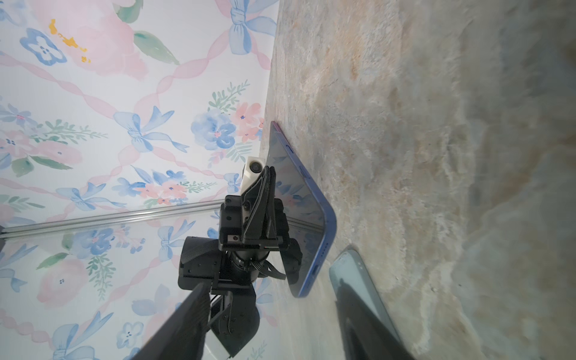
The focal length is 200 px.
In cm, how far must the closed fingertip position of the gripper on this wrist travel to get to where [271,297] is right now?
78.2

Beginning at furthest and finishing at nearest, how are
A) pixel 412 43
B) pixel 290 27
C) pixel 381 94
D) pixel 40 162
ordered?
pixel 40 162 → pixel 290 27 → pixel 381 94 → pixel 412 43

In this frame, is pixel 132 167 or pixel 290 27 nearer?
pixel 290 27

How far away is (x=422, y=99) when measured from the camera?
142mm

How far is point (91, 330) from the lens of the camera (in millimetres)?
639

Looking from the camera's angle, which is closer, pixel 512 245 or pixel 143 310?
pixel 512 245

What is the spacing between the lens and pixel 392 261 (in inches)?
7.15

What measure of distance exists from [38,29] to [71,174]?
42.1 cm

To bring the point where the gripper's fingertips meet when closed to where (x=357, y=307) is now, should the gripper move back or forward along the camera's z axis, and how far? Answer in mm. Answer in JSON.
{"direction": "back", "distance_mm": 20}

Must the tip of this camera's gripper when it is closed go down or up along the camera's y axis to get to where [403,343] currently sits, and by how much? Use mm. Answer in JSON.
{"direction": "down", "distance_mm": 85}

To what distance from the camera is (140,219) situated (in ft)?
2.839

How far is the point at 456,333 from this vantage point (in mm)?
135

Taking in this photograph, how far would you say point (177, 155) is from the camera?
0.681 metres

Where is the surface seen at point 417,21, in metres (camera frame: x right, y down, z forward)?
(0.101, -0.104, 0.141)

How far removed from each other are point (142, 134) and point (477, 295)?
0.717m

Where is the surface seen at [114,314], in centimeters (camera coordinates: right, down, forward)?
(-52.8, 41.8, 67.4)

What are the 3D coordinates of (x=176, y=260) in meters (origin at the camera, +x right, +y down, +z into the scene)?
(-0.379, 0.297, 0.803)

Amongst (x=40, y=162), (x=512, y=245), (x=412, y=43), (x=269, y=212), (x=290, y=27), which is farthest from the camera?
(x=40, y=162)

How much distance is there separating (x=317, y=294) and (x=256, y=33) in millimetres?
517

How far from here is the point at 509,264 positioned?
107mm

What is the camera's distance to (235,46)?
465 mm

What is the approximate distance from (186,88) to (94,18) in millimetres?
189

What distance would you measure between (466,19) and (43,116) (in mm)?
775

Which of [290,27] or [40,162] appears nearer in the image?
[290,27]

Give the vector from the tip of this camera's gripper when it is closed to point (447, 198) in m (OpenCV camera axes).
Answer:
(0.116, -0.039, 0.038)

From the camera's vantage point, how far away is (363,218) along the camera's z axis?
215 mm

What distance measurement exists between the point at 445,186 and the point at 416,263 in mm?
63
